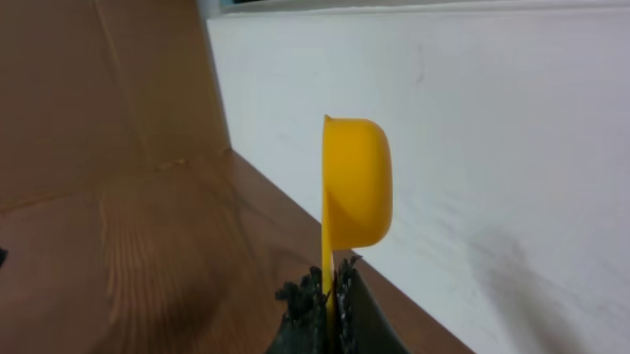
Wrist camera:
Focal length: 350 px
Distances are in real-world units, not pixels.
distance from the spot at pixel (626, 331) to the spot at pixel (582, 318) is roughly 3 centimetres
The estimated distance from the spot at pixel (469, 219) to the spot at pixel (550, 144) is 11 centimetres.
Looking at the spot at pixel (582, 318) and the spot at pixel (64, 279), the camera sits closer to the spot at pixel (582, 318).
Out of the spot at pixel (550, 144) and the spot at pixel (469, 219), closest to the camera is the spot at pixel (550, 144).
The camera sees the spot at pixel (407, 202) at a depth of 41 centimetres.
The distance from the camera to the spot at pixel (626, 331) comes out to 24 centimetres.
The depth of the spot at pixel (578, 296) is 26 centimetres.
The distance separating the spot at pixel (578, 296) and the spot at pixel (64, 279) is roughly 68 centimetres.
